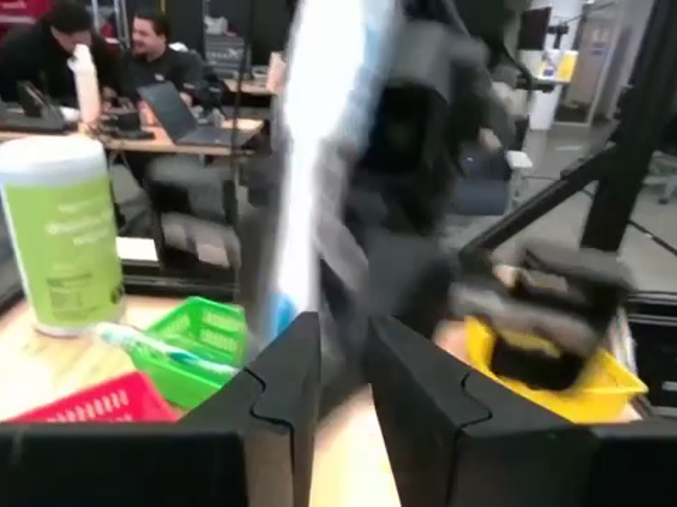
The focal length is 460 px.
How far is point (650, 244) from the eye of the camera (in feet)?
10.475

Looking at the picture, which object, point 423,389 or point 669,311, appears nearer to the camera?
point 423,389

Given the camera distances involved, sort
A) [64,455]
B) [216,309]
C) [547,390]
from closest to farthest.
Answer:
[64,455] → [547,390] → [216,309]

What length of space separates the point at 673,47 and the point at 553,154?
3.487 metres

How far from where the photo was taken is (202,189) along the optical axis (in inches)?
7.06

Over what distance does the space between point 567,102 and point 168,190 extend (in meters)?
4.670

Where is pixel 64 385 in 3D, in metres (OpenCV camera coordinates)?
(-0.277, 0.133, 0.437)

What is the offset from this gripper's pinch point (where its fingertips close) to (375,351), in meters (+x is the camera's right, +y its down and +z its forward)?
(0.006, 0.000, -0.014)

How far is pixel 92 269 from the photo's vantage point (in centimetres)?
49.2

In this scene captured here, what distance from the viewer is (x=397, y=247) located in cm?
15.4

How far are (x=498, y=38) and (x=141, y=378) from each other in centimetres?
35.6

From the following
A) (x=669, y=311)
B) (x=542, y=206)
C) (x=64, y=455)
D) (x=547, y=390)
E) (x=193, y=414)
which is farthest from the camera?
(x=669, y=311)

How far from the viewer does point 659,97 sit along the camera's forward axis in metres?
0.491

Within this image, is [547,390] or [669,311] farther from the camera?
[669,311]

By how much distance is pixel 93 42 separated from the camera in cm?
211.0

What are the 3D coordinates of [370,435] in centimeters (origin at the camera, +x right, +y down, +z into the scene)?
(2.8, 16.7, 41.7)

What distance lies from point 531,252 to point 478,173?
103.03 inches

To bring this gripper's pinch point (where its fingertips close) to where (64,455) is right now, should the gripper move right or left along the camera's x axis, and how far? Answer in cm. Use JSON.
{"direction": "left", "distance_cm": 2.3}

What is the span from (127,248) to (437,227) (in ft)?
2.151

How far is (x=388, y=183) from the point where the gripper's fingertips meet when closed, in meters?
0.082

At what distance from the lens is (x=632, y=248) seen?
10.140 ft

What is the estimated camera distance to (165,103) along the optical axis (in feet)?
6.097

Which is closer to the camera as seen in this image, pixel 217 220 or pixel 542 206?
pixel 217 220

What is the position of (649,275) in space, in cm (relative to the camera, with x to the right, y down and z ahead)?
(177.8, 12.6, 274.1)

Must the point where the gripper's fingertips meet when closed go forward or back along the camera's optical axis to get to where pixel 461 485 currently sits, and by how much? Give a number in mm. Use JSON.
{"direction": "back", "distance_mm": 51}

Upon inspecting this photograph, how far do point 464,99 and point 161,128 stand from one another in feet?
6.451

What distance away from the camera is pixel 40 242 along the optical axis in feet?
1.490
